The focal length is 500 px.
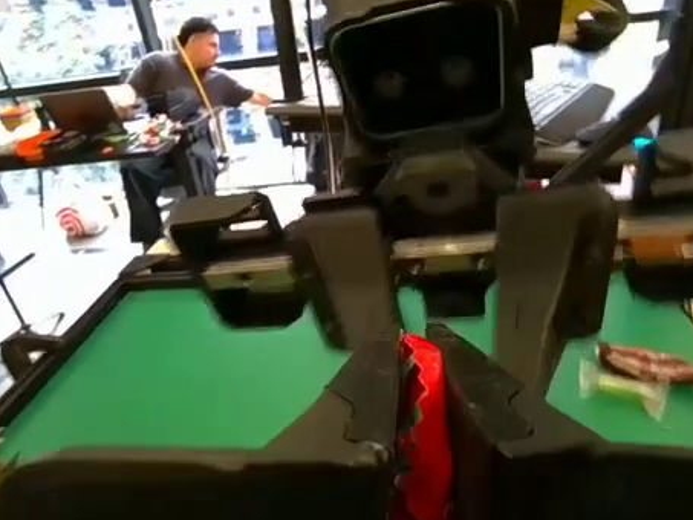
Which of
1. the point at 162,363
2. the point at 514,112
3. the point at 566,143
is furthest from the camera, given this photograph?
the point at 566,143

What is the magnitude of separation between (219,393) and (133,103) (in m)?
1.91

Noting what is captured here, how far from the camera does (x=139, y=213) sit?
2506mm

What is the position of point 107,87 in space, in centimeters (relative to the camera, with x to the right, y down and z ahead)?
(-94.4, -68.1, 195.2)

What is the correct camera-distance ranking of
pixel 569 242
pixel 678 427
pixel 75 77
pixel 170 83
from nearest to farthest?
pixel 569 242
pixel 678 427
pixel 170 83
pixel 75 77

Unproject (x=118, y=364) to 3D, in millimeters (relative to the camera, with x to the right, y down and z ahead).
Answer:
(-265, 122, 571)

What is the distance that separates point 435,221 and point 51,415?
0.51 m

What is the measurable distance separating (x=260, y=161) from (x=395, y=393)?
349.3 cm

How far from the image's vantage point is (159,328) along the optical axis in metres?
0.63

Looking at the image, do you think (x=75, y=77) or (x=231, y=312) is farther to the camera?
(x=75, y=77)

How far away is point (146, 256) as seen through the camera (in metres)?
0.78

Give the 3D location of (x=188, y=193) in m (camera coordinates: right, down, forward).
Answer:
(-0.702, -0.296, 2.208)

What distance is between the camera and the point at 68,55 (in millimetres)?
3091

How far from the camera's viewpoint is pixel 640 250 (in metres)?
0.15

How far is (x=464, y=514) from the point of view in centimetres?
6.9

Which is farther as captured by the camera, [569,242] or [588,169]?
[588,169]

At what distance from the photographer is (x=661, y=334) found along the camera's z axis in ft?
1.69

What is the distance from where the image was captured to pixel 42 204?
131.22 inches

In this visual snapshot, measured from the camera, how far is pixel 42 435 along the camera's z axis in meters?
0.48

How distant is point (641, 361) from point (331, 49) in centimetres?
45.2

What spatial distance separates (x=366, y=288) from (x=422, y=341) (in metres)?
0.05

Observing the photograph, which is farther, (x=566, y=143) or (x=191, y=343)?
(x=566, y=143)

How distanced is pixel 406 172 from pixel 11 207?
4.01 m
